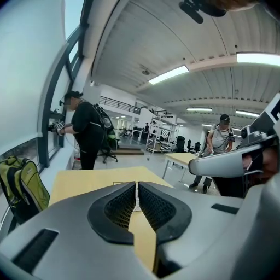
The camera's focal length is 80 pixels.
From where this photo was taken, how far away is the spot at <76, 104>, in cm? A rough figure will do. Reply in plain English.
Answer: Looking through the camera, the spot at <76, 104> is about 88 cm away.
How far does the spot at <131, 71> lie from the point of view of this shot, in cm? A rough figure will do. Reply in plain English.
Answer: The distance from the camera to the spot at <131, 71> is 222 cm.
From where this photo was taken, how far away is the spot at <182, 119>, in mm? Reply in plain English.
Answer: The camera is separated from the spot at <182, 119> by 5135 mm.
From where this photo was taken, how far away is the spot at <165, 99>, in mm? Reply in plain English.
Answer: From the lens, the spot at <165, 99> is about 3913 mm away.
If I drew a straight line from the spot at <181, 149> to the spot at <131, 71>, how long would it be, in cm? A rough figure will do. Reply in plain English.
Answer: The Euclidean distance from the spot at <181, 149> to the spot at <131, 71> measures 324 cm.
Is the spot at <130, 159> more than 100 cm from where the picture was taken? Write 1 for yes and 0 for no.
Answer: 1
